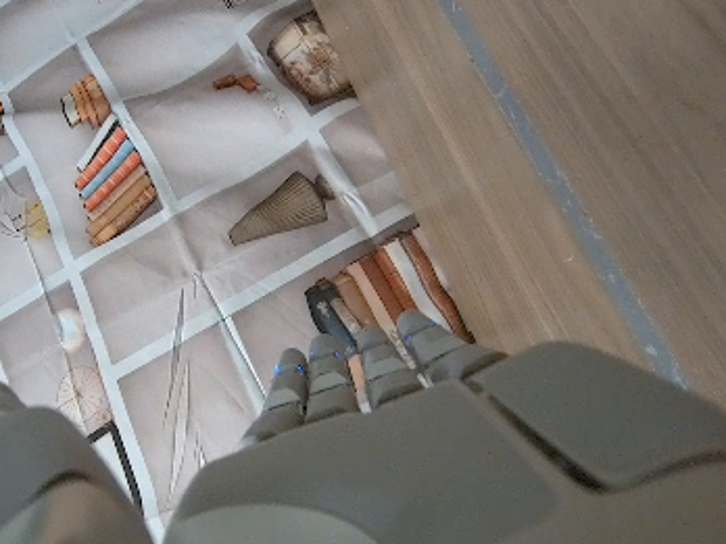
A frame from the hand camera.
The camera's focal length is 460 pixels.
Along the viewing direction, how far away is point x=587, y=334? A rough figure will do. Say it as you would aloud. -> thirty-two centimetres
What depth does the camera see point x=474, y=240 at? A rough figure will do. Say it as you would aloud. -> forty-three centimetres
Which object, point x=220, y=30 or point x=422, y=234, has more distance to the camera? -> point x=220, y=30
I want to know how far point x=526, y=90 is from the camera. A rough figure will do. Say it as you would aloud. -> twenty-eight centimetres
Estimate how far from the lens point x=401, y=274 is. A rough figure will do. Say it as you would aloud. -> fifty-five centimetres
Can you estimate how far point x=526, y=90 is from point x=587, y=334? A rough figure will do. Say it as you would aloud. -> fourteen centimetres
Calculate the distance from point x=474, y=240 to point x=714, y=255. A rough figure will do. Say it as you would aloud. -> twenty-two centimetres
